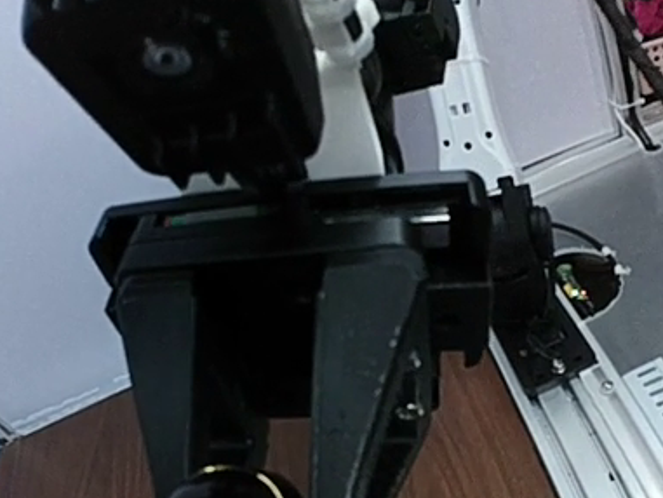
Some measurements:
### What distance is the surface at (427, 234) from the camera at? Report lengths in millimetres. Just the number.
132

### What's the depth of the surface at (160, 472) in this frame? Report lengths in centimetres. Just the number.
10.4

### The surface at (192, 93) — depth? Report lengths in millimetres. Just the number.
85

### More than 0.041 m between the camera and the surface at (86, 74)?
yes

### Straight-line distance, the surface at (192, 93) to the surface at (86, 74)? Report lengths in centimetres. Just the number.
1.6

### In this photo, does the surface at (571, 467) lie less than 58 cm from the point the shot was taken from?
yes

